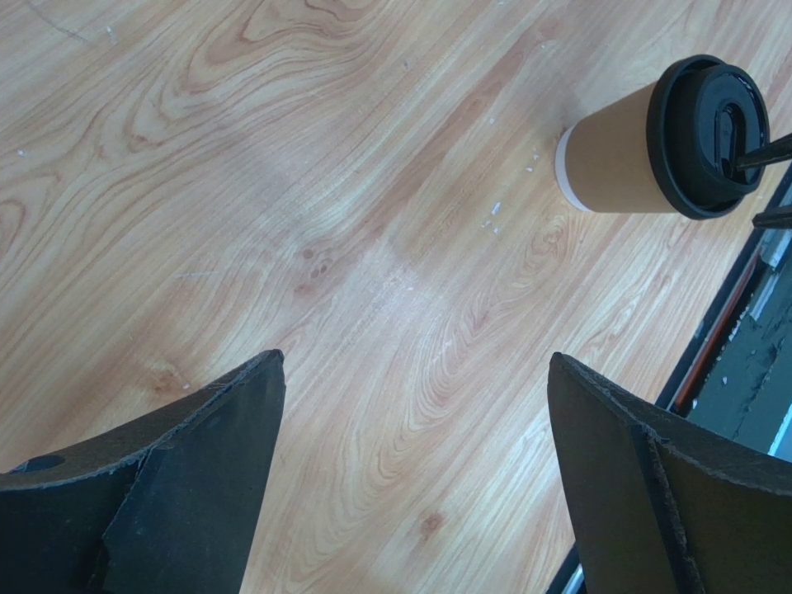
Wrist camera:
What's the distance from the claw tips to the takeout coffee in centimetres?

21.7 cm.

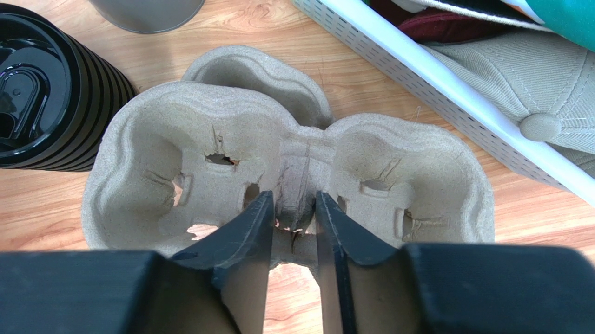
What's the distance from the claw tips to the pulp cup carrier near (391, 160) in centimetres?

6.1 cm.

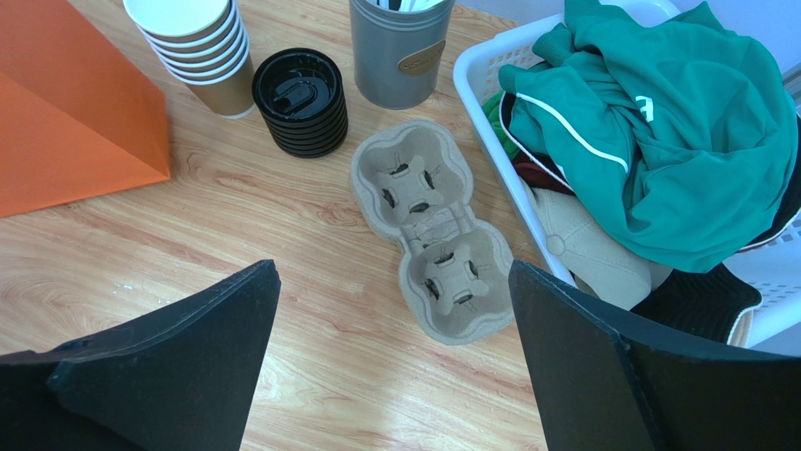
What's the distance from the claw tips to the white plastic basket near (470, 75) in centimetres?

31.9 cm.

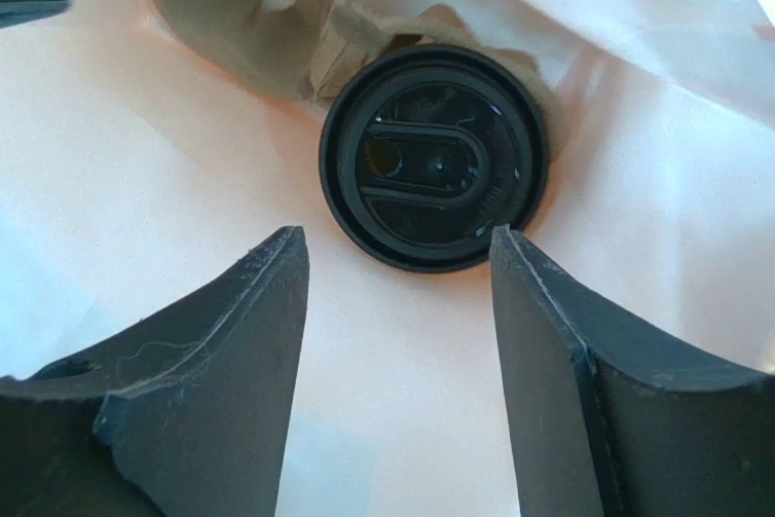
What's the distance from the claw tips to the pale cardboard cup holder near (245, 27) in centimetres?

21.3 cm.

